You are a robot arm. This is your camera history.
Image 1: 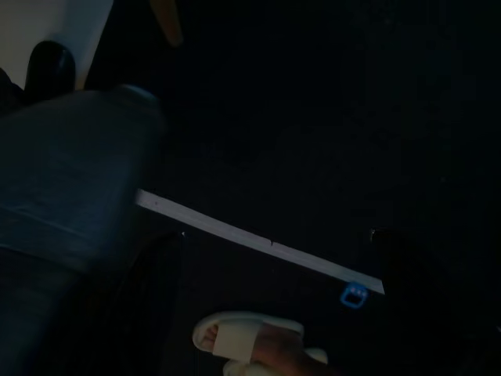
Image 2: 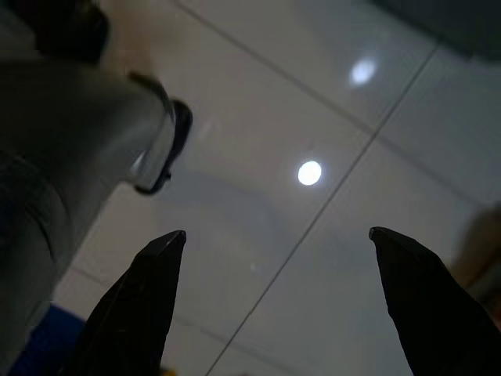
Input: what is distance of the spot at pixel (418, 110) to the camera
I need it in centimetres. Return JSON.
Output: {"estimate_cm": 55.3}
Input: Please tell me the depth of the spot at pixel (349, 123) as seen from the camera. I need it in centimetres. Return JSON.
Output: {"estimate_cm": 55.9}
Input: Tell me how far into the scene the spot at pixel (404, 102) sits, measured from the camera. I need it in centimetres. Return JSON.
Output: {"estimate_cm": 54.9}
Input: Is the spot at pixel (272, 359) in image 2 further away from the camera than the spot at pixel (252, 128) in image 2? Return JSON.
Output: {"estimate": true}
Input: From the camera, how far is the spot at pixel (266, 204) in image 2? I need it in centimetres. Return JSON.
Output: {"estimate_cm": 59.4}
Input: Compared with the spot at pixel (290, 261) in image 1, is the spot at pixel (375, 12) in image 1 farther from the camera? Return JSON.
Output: {"estimate": false}
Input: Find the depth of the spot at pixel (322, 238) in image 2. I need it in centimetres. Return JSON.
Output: {"estimate_cm": 61.3}
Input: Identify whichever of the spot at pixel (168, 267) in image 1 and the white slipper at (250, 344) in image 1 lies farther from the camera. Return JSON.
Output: {"estimate": "white slipper at (250, 344) in image 1"}
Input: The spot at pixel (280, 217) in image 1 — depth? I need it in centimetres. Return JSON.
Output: {"estimate_cm": 67.3}
